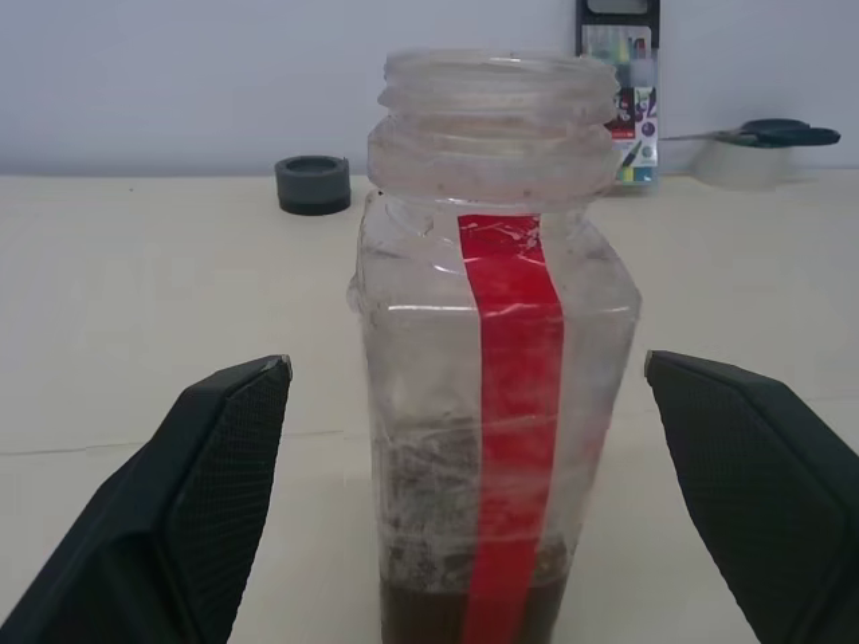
> Suppose the image were accidentally flipped horizontally. Would the cap at <312, 181> then show up to the right or left of the red strip?
1) right
2) left
1
> If the red strip and the cap at <312, 181> swapped places, which one would move rightward in the picture, the red strip or the cap at <312, 181>?
1) the red strip
2) the cap
2
> To focus on the cap at <312, 181> instead of the red strip, should a photographer set the lens farther or nearer?
1) farther
2) nearer
1
> Suppose both were swapped for identical balls at the same spots. Which ball would appear tinier, the cap at <312, 181> or the red strip?
1) the red strip
2) the cap
2
